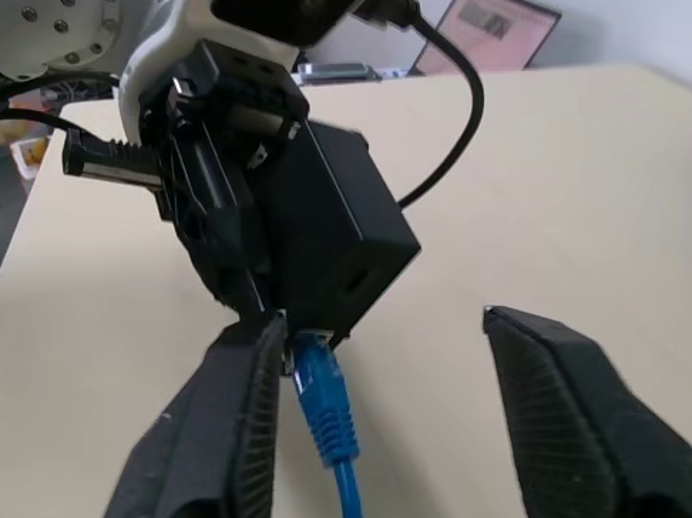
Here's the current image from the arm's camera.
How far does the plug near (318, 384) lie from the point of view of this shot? 14.4 cm
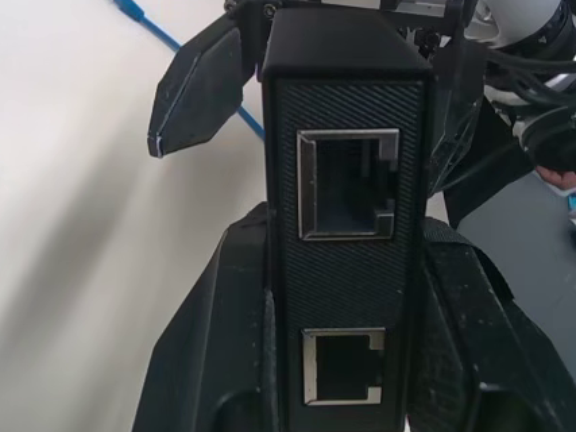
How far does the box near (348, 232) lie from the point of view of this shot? 7.2 cm
